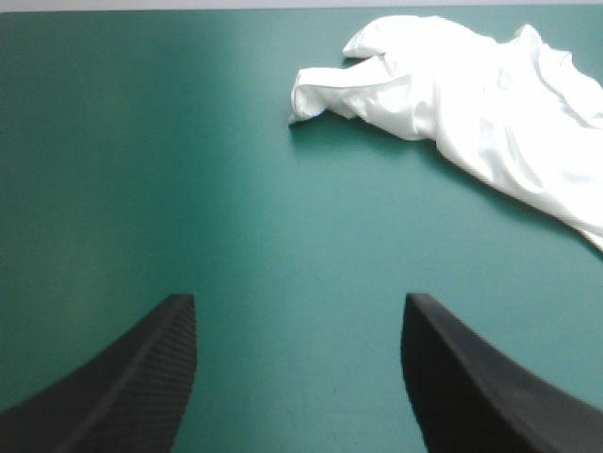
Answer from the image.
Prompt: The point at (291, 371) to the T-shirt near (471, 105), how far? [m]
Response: 0.321 metres

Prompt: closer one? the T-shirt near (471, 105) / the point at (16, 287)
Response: the point at (16, 287)

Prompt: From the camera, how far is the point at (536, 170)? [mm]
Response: 423 millimetres

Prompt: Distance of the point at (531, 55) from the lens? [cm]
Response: 55.0 centimetres

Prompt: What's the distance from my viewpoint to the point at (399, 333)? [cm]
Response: 34.5 centimetres

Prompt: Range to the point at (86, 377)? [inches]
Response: 3.1 inches

